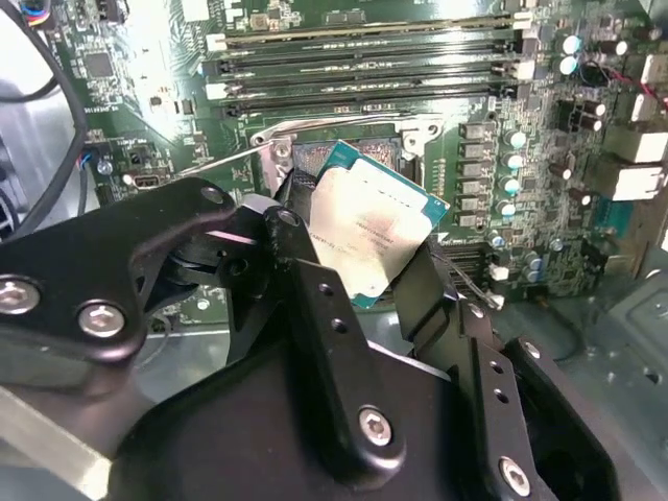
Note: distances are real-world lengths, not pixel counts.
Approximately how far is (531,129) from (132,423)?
0.238 meters

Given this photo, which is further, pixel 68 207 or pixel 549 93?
pixel 68 207

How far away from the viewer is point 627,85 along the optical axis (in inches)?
8.29

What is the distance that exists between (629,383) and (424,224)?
0.155 meters

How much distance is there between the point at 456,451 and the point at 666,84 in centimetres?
22.6

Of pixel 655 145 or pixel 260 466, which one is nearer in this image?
pixel 260 466

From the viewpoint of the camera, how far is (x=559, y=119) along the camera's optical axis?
22.6 centimetres

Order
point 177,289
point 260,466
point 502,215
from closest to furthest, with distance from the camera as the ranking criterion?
point 260,466, point 177,289, point 502,215

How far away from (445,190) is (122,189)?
0.617 feet

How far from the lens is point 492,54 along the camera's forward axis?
0.678ft

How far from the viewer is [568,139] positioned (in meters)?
0.232

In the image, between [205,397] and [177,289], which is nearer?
[205,397]

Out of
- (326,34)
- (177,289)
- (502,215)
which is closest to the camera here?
(177,289)

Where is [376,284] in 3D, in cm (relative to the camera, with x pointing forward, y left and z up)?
(16.0, -1.7, -1.4)

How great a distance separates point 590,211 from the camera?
25.3 cm

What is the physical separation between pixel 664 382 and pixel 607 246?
0.087 metres

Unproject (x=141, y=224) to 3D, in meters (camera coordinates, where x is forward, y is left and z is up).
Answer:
(0.085, 0.039, 0.005)

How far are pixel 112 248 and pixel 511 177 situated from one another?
218 millimetres

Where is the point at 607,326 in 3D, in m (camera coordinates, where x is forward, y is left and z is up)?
(0.227, -0.153, -0.044)

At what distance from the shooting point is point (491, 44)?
20.5cm

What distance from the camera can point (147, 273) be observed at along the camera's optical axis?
88mm

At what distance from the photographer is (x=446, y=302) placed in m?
0.130

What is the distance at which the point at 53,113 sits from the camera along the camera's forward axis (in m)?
0.229
